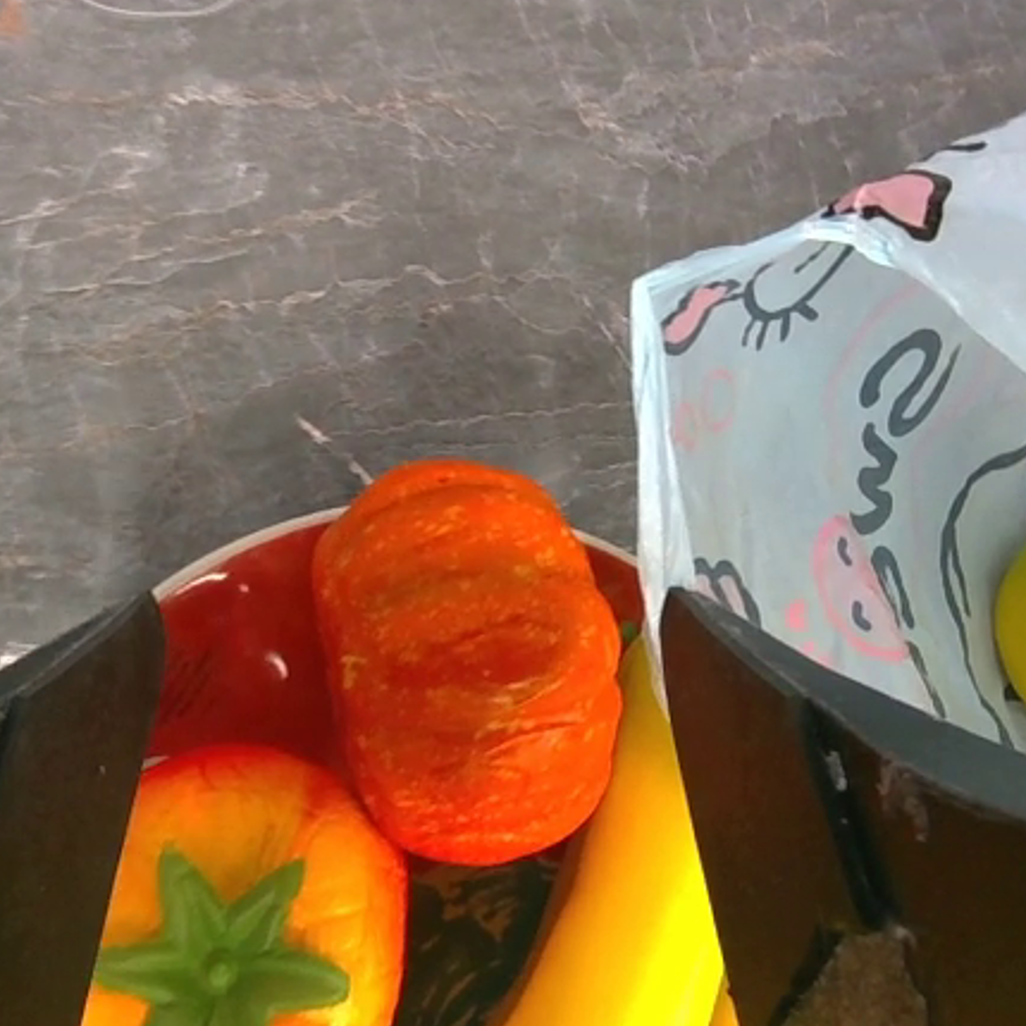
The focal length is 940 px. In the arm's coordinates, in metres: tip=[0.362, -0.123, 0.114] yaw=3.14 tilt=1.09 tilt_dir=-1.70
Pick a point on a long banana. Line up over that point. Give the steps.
Long banana: pixel (616, 989)
Where the gripper would land: (393, 624)
Error right in the image ≈ 0.046 m
Error up in the image ≈ -0.067 m
Image right, in the arm's axes = (cos(yaw), sin(yaw)) = (cos(3.14), sin(3.14)) = (-1.000, 0.002)
Image up, in the arm's axes = (-sin(yaw), cos(yaw)) = (-0.002, -1.000)
Move = error right × image right + error up × image up = 0.046 × (-1.000, 0.002) + (-0.067) × (-0.002, -1.000) = (-0.046, 0.067) m
Goal = tip + move = (0.362, -0.123) + (-0.046, 0.067) = (0.316, -0.056) m
Distance to move = √((-0.046)² + 0.067²) = 0.081 m
Lined up before the move (within 0.02 m)? 0.081 ≥ 0.02, so no
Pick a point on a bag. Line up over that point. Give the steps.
Bag: pixel (888, 390)
Where the gripper would land: (393, 624)
Error right in the image ≈ 0.139 m
Error up in the image ≈ 0.064 m
Image right, in the arm's axes = (cos(yaw), sin(yaw)) = (cos(3.14), sin(3.14)) = (-1.000, 0.002)
Image up, in the arm's axes = (-sin(yaw), cos(yaw)) = (-0.002, -1.000)
Move = error right × image right + error up × image up = 0.139 × (-1.000, 0.002) + 0.064 × (-0.002, -1.000) = (-0.139, -0.064) m
Goal = tip + move = (0.362, -0.123) + (-0.139, -0.064) = (0.223, -0.187) m
Distance to move = √((-0.139)² + (-0.064)²) = 0.153 m
Lined up before the move (within 0.02 m)? 0.153 ≥ 0.02, so no
